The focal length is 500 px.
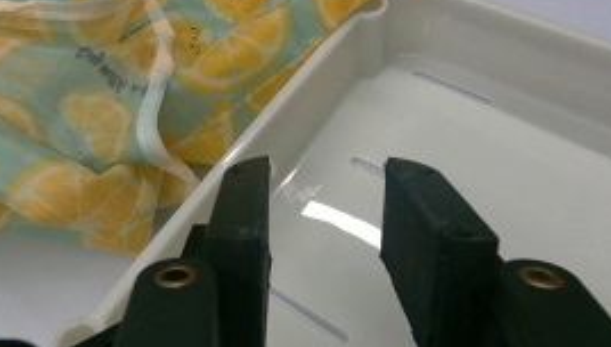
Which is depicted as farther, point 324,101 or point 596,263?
point 324,101

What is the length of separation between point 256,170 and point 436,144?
0.120 m

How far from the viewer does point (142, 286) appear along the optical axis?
0.226 ft

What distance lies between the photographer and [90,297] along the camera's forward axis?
0.178 metres

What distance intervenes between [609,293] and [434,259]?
125 millimetres

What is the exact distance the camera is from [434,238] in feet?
0.251

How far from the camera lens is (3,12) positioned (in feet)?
0.560

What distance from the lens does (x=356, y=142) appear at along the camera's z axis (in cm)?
20.5

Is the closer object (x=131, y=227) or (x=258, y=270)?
(x=258, y=270)

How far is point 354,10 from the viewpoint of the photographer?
19.8cm

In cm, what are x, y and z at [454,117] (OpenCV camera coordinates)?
(6.3, -2.4, 21.0)

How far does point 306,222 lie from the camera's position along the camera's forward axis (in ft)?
0.614

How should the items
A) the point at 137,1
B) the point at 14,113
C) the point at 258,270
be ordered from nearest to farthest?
the point at 258,270 → the point at 14,113 → the point at 137,1

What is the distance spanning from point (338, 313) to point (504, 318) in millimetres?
107

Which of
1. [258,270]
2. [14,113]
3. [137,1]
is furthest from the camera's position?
[137,1]

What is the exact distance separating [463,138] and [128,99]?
0.431 ft

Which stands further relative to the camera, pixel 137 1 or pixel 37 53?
pixel 137 1

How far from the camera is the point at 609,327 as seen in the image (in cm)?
6.3

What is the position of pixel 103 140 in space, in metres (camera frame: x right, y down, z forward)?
(-0.067, -0.011, 0.162)

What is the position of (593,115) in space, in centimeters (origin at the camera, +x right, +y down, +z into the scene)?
(11.3, -2.3, 19.9)

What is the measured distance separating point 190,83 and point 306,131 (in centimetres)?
5.1

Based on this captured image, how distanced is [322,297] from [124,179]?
0.078 meters

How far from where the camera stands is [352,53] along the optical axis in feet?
0.674
